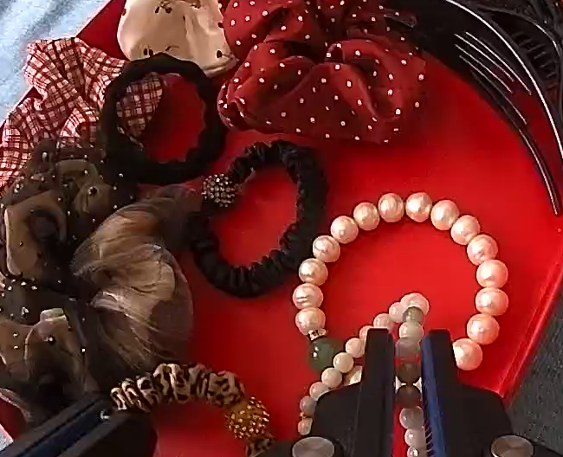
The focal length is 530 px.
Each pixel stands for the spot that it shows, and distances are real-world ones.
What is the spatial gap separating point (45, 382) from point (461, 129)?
0.555 ft

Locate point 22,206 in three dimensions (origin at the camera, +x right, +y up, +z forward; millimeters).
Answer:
(-88, 6, 165)

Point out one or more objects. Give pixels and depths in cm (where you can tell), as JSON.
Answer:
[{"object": "larger pearl bracelet", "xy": [477, 248]}, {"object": "black comb clip", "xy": [512, 59], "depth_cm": 15.3}, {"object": "small pearl bracelet", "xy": [408, 438]}, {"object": "large grey-and-black tulle scrunchie", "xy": [80, 291], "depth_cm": 16.6}, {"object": "leopard-print hair tie", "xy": [184, 386]}]

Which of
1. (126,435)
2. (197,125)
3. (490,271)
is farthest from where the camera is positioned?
(197,125)

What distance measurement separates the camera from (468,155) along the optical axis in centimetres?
18.0

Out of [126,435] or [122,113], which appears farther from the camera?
[122,113]

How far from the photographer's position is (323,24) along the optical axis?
18.7 centimetres

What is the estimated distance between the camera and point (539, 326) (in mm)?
117

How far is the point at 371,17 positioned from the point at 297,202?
0.080 meters

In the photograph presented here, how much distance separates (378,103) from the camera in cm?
17.0

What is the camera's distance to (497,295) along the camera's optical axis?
5.82 inches

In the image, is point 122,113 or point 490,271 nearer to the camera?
point 490,271

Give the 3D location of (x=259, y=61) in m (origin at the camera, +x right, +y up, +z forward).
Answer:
(-0.009, 0.058, 0.181)

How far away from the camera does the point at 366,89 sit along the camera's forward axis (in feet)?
0.557

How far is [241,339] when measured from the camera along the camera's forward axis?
0.175 metres

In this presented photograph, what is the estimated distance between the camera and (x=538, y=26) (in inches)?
6.13

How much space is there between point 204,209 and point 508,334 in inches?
4.47

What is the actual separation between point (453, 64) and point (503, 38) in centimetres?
4.2
